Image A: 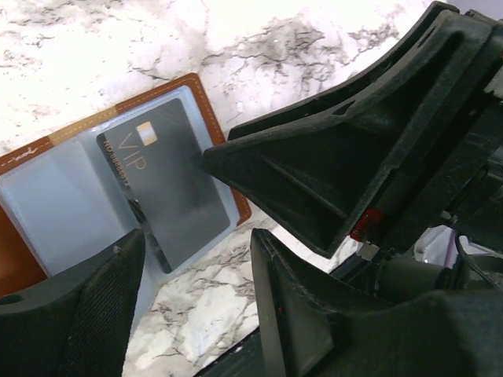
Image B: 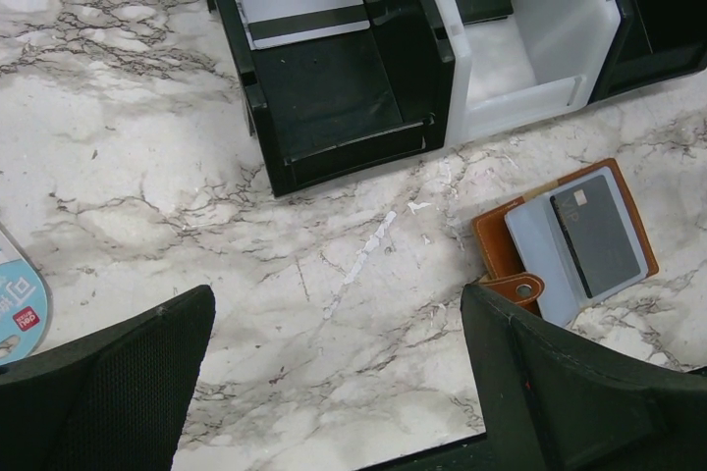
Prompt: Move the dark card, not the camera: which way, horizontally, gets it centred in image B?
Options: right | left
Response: left

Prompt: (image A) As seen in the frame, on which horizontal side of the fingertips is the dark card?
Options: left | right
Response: left

